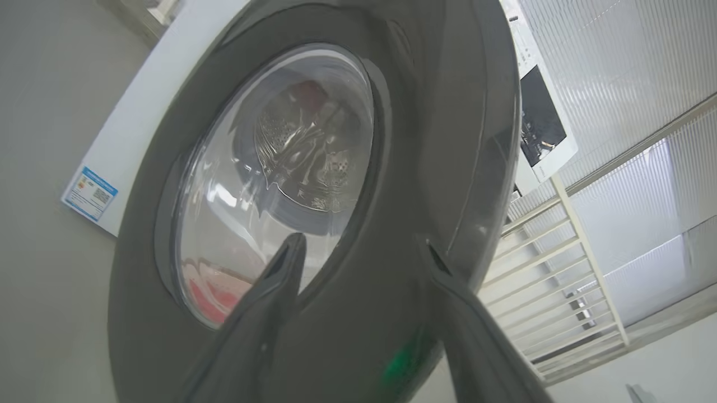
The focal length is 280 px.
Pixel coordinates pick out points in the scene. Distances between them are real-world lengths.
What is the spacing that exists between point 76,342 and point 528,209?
1803mm

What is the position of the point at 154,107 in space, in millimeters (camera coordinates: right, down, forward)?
(-310, -135, 406)

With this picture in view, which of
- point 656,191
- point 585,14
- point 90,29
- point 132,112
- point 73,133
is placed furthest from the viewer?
point 656,191

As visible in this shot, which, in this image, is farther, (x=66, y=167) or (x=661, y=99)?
(x=661, y=99)

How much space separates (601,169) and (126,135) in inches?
77.38

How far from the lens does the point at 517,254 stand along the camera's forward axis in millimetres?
1656

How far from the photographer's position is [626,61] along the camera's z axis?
46.53 inches

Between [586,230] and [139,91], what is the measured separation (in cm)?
210.8

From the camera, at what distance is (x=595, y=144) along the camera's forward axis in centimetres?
136.7

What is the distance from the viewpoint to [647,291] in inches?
73.45

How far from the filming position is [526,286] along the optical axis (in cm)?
177.7

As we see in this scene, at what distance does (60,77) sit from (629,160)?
233.6 cm

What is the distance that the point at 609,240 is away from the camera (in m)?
1.644

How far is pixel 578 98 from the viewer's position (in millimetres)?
1268

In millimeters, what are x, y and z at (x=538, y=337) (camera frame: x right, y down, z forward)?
(1361, 1075, 2013)

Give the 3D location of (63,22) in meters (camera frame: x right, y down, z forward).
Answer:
(-0.877, -0.516, 0.742)

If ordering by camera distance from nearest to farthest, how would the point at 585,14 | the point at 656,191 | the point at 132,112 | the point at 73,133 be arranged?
1. the point at 132,112
2. the point at 73,133
3. the point at 585,14
4. the point at 656,191

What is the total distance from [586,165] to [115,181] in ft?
6.265

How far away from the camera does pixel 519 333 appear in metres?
2.003

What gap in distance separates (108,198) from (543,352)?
278.1 cm

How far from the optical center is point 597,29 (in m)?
1.128

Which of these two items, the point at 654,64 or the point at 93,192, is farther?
the point at 654,64
